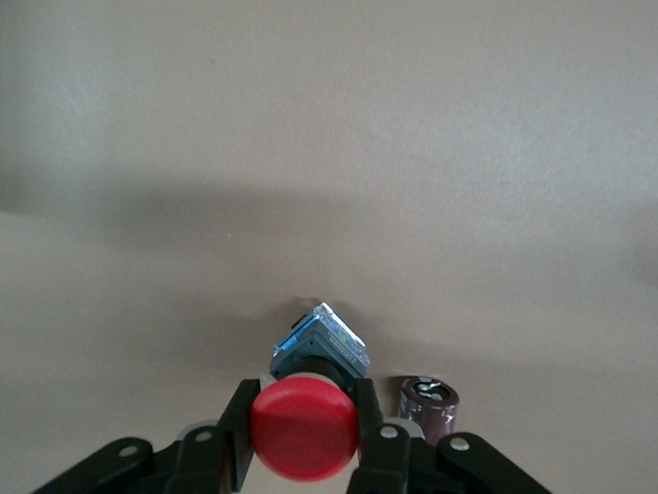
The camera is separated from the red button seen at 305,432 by 13.0 cm.
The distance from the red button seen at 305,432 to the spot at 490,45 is 18.8 cm.
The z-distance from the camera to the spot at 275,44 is 18.9 cm.
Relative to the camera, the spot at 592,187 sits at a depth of 20.0 cm.
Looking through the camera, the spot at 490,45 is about 18.8 cm away.
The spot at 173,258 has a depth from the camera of 20.7 cm.
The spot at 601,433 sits 22.4 cm from the camera.
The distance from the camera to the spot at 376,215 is 20.3 cm.
